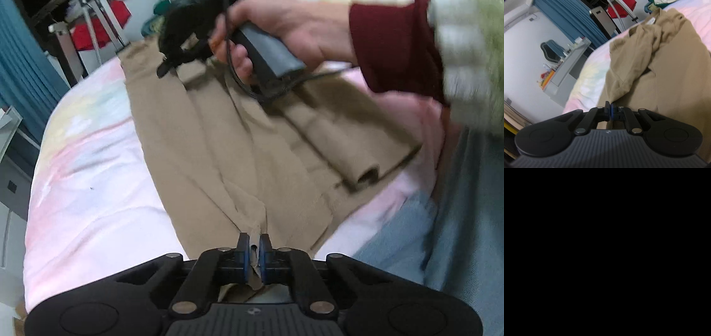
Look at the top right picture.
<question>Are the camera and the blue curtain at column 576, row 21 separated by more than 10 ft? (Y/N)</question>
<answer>N</answer>
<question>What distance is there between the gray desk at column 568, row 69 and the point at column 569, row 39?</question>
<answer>3.5 ft</answer>
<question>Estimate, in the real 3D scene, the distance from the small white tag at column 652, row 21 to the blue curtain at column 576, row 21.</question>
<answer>5.7 ft</answer>
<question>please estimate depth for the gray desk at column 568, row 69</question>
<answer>4.0 ft</answer>
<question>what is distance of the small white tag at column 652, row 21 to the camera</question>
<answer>1.0 ft</answer>
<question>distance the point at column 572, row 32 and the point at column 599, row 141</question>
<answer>7.0 ft</answer>
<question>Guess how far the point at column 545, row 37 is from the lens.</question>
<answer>4.6 ft</answer>
